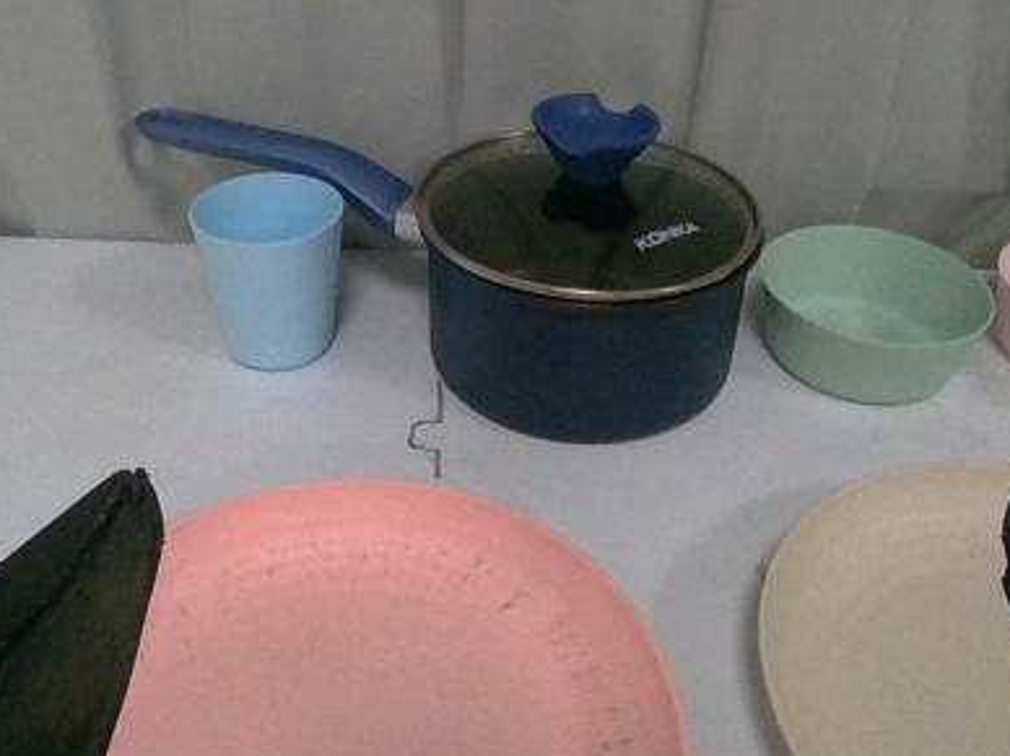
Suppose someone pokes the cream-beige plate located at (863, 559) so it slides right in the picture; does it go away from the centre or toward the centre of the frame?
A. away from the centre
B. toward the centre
A

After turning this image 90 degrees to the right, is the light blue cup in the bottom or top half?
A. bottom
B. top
B

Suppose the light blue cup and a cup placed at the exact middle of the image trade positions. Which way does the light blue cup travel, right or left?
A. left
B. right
B

